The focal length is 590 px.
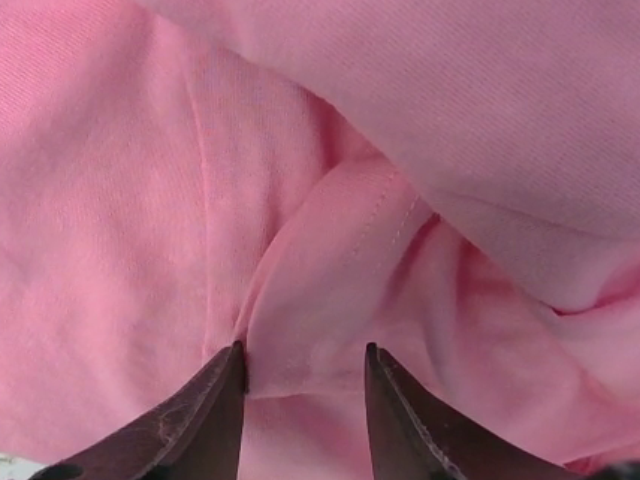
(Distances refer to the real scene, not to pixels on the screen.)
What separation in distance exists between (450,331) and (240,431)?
0.196 feet

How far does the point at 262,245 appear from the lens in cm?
14.3

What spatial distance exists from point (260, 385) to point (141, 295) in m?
0.038

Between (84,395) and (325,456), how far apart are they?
70mm

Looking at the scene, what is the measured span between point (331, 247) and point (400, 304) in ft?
0.090

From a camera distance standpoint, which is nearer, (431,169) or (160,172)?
(431,169)

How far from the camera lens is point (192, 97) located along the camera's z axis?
12.9 centimetres

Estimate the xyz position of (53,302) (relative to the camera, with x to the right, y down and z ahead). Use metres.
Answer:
(-0.067, 0.016, 0.143)

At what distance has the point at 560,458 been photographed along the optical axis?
17.0 centimetres

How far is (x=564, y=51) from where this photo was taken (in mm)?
91

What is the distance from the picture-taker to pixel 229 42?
0.103m

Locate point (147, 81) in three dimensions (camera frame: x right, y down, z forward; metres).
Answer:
(-0.037, -0.034, 0.128)

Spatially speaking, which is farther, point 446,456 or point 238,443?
point 238,443

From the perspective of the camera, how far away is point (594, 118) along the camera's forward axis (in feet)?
0.313

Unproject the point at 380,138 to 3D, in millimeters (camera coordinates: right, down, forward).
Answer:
(11, -18, 105)

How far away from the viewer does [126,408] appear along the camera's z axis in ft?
0.515

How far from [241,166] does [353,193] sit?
27 millimetres

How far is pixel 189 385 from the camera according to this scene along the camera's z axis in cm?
11.6

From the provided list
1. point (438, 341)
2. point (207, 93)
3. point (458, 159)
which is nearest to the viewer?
point (458, 159)

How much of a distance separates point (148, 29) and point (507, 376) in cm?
12.4

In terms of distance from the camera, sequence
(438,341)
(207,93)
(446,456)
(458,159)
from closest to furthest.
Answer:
1. (446,456)
2. (458,159)
3. (207,93)
4. (438,341)

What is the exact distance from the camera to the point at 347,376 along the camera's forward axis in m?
0.153
